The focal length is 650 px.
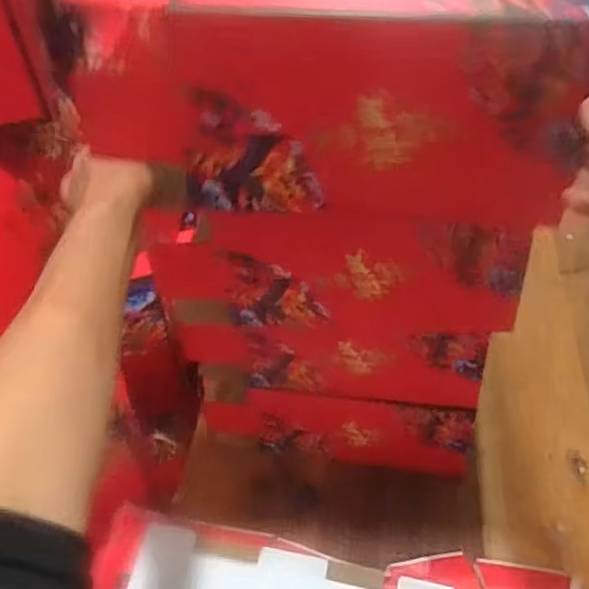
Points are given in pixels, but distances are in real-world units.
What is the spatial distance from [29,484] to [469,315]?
16.68 inches

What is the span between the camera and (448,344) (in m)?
0.627

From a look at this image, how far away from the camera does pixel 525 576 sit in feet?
2.323

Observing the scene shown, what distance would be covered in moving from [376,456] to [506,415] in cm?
19.4

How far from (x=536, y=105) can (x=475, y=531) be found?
0.561 meters

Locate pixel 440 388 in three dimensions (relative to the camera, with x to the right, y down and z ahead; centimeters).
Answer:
(15.1, 9.7, 66.6)

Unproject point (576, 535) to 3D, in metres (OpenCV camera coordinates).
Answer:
(0.329, 0.280, 0.753)

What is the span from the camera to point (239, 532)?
0.741m

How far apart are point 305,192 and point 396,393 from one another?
1.070ft

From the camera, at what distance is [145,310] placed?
0.815 metres

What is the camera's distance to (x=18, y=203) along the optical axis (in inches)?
23.00

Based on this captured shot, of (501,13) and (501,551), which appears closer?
(501,13)

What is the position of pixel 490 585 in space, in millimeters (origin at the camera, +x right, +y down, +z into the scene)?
(215, 318, 713)

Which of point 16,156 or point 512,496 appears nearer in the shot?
point 16,156

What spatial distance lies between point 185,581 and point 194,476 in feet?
0.437

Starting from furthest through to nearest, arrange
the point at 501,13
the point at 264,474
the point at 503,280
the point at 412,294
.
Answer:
the point at 264,474
the point at 412,294
the point at 503,280
the point at 501,13

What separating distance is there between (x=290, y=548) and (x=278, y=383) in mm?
189

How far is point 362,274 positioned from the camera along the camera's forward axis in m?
0.536

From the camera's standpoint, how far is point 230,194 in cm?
43.5

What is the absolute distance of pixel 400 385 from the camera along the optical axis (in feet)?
2.222

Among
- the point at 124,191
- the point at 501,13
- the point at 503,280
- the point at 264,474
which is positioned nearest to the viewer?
the point at 501,13

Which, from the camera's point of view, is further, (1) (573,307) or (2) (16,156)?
(1) (573,307)

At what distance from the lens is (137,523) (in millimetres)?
740
